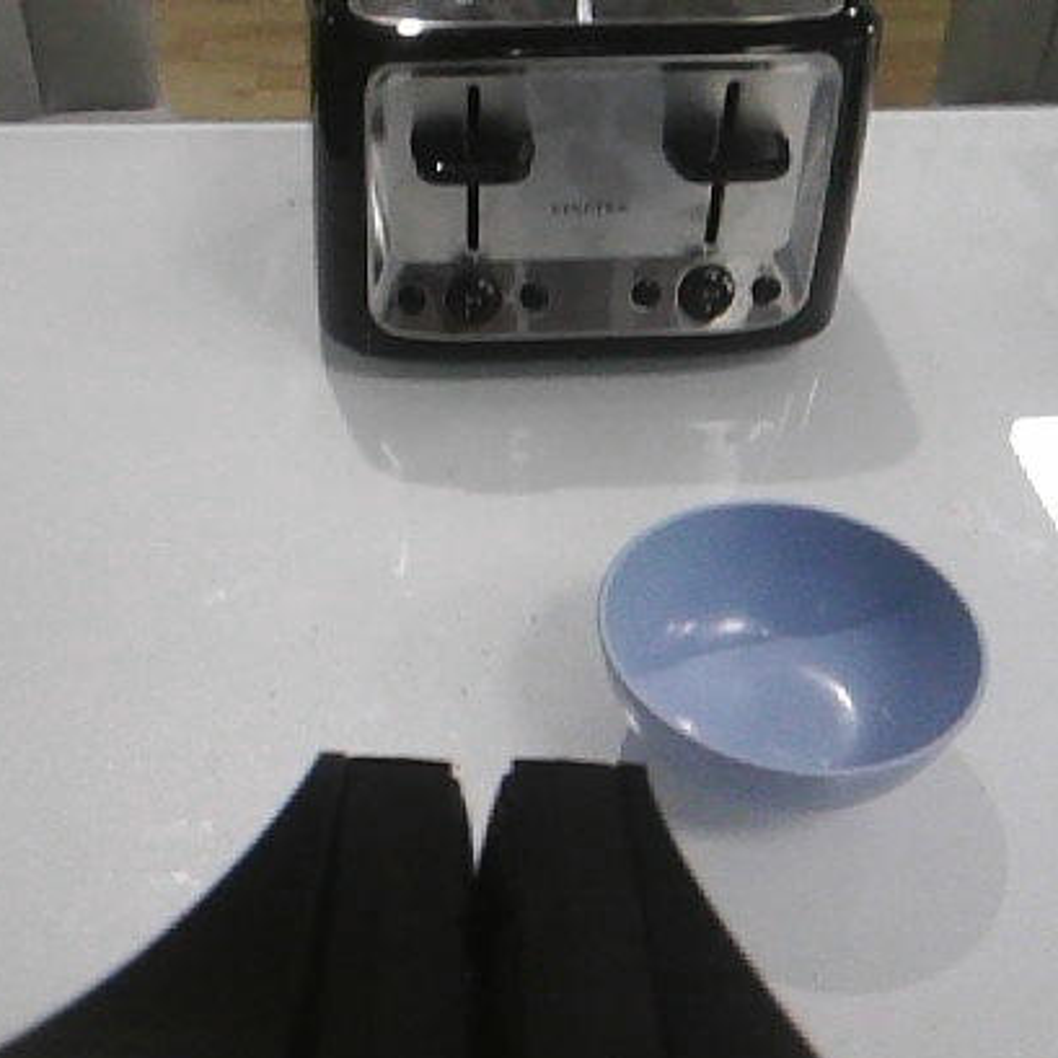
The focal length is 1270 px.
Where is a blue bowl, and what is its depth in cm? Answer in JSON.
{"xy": [787, 647], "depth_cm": 50.6}
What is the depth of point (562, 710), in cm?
49.1
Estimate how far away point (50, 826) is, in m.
0.450
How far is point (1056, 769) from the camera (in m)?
0.472
